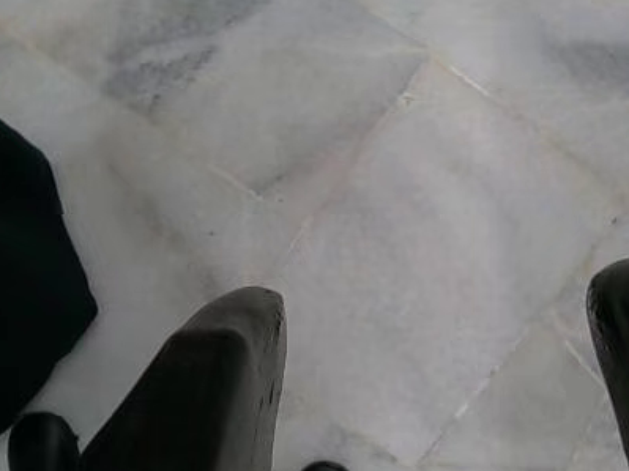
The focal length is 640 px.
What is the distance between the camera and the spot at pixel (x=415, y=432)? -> 25.0 inches.
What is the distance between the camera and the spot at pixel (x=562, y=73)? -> 28.2 inches.
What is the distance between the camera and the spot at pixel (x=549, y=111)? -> 27.9 inches.
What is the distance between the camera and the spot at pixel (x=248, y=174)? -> 27.8 inches.
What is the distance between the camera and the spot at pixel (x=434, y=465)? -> 24.6 inches.
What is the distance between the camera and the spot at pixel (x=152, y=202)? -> 27.8 inches.
